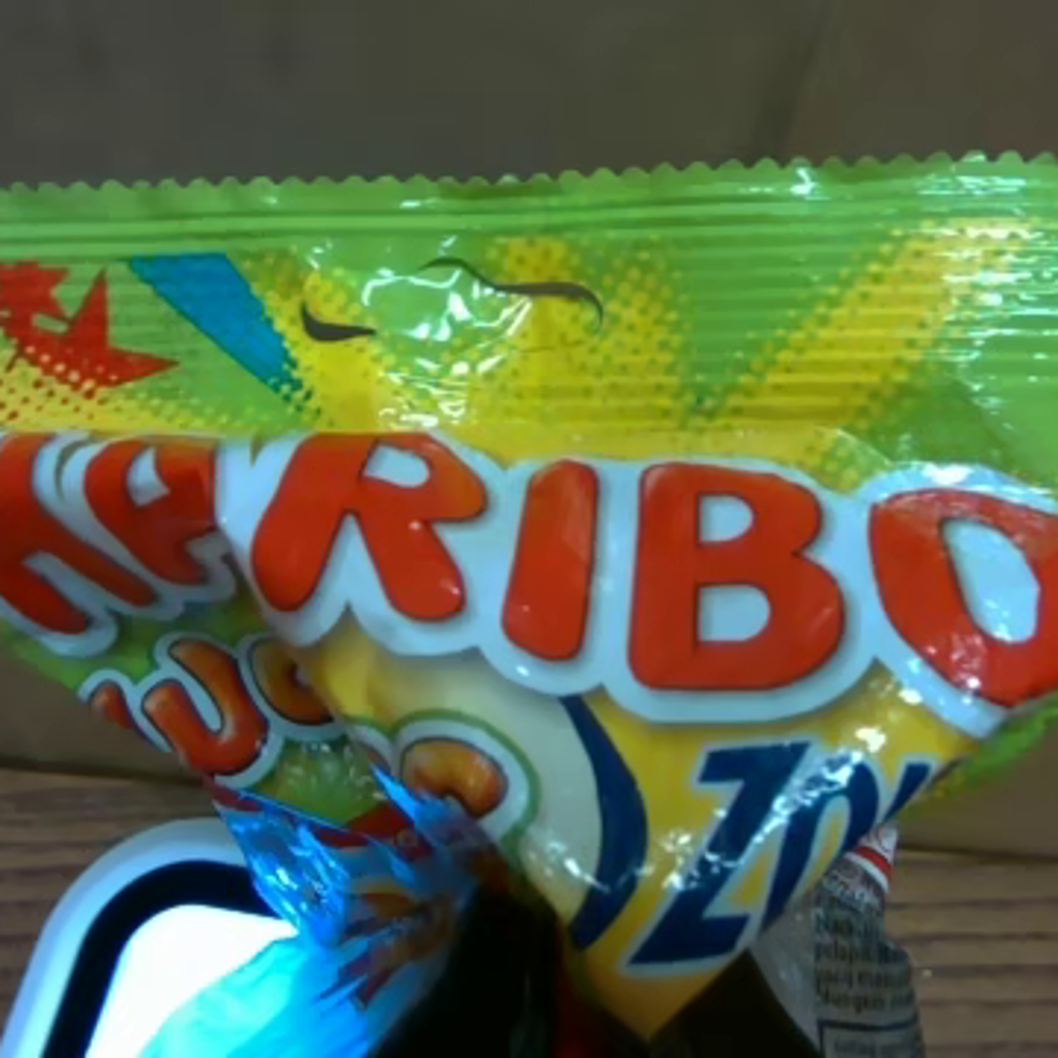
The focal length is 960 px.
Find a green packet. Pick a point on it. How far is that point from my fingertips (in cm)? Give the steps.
Where the fingertips would meet: pixel (592, 875), depth ≈ 9.5 cm
Green packet: pixel (612, 509), depth ≈ 8.0 cm
Forward = object depth - fingertip depth = 8.0 - 9.5 = -1.5 cm
Right of the fingertips ≈ 0.2 cm
Down from the fingertips ≈ -3.6 cm
Distance = √(forward² + right² + down²) = √((-1.5)² + 0.2² + (-3.6)²) = 3.9 cm
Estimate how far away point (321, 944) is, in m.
0.12
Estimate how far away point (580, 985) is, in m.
0.07
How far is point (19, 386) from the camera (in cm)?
9.0
